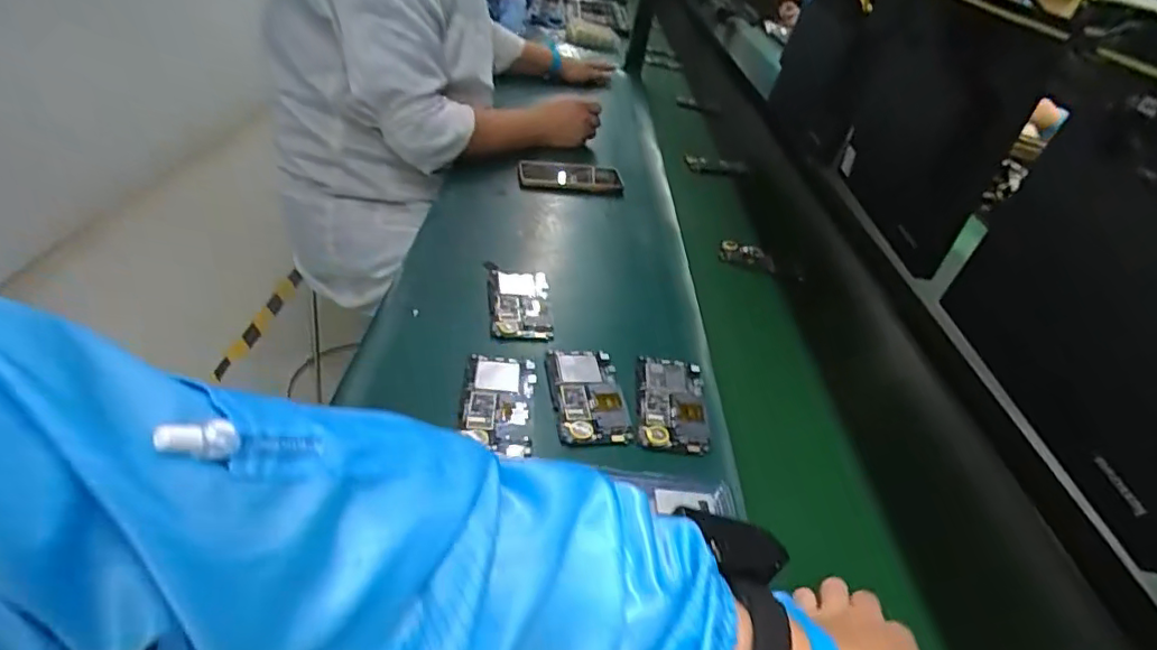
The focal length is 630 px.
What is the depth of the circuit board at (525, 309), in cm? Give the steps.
Edges: (520, 272), (520, 340)
Physical span ≈ 7.7 cm
Span in the image = 340 - 272 = 68 px
Distance = focal length × physical span / span in the image = 630 × 7.7 / 68 = 71.3 cm
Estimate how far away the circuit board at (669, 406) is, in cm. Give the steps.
Edges: (675, 360), (675, 452)
Physical span ≈ 8.9 cm
Span in the image = 452 - 360 = 92 px
Distance = focal length × physical span / span in the image = 630 × 8.9 / 92 = 60.9 cm
